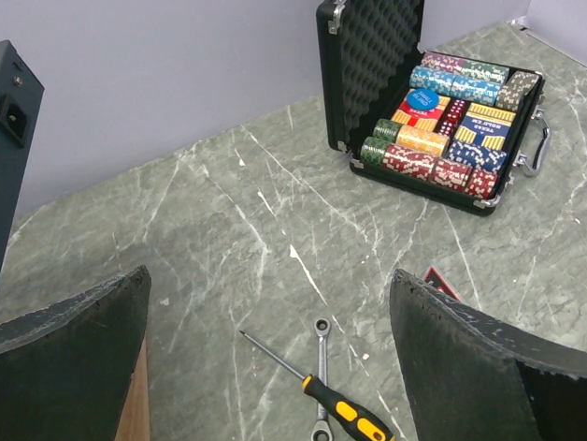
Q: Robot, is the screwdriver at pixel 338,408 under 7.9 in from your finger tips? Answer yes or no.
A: No
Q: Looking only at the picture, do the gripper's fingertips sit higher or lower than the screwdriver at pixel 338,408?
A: Higher
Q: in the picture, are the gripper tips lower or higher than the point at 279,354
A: Higher
